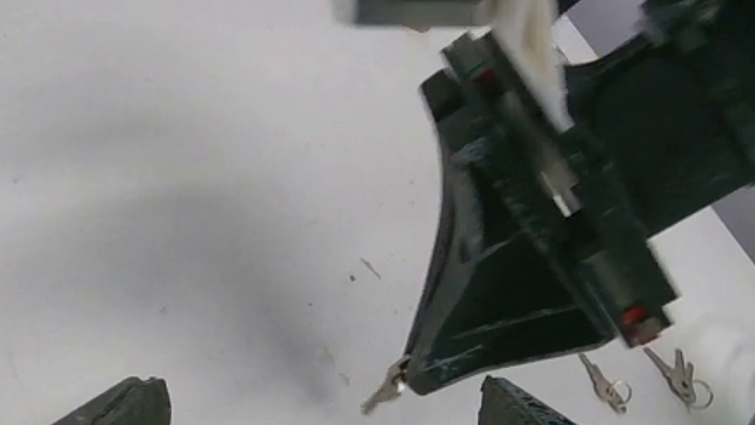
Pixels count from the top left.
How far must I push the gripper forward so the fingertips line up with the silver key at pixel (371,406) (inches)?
3.5

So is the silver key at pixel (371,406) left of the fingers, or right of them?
right

